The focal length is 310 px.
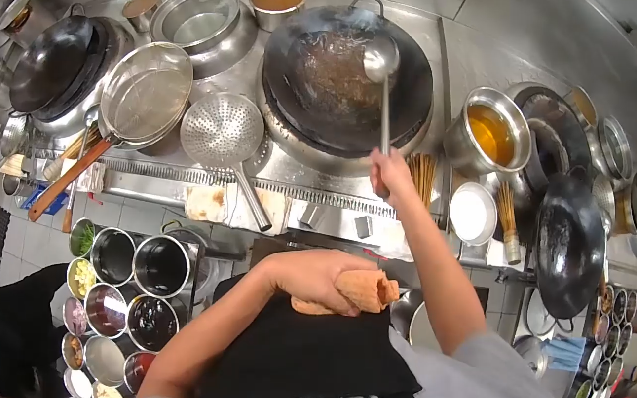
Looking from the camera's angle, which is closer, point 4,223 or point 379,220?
point 379,220

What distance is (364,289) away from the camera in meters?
0.35

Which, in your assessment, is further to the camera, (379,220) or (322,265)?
(379,220)

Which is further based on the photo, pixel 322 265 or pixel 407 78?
pixel 407 78

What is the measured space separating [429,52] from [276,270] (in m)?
1.05

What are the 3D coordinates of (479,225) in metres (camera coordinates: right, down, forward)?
(0.473, 0.067, 0.796)

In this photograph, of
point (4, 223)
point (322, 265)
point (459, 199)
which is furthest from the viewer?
point (4, 223)

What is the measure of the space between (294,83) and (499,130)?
0.62 m

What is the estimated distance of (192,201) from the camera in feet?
2.58

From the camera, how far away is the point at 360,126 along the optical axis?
30.56 inches

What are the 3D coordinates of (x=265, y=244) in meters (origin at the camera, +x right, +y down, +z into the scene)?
(-0.284, 0.241, 1.593)

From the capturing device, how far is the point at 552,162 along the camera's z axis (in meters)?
1.02

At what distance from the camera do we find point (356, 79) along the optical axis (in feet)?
2.75

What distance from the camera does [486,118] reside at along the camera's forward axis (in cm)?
78.9

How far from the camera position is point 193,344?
1.068ft

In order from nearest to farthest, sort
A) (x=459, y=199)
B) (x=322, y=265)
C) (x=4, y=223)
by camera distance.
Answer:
(x=322, y=265) < (x=459, y=199) < (x=4, y=223)

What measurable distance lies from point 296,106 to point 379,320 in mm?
530

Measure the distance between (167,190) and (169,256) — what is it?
205 mm

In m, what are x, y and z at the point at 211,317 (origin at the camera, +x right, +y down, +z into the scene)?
(-0.133, 0.150, 0.347)

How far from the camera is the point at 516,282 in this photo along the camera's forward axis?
153.0 cm

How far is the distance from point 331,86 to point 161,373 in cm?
78.2

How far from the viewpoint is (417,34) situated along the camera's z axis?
1035 millimetres

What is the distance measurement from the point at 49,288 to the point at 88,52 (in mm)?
1695
